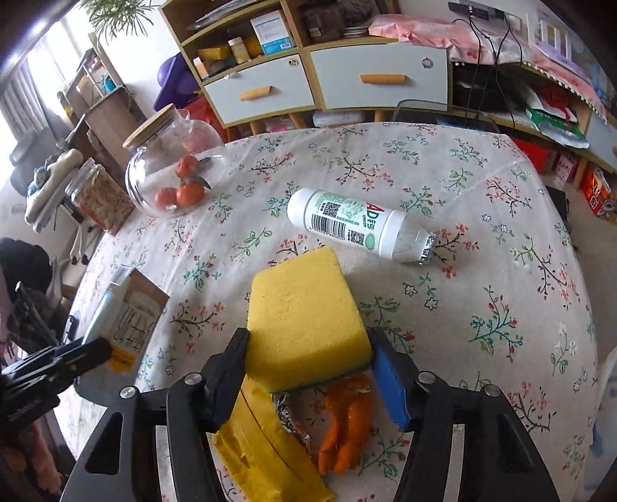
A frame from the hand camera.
The yellow wrapper doesn't move. Which way, right or left, does the white plastic bottle need to travel in the image to reach it?
left

Which way in the image, up or down, should the robot move the yellow wrapper to put it at the white plastic bottle?
up

If someone slid the white plastic bottle over to the yellow sponge, would it travel up or down in the frame?
down

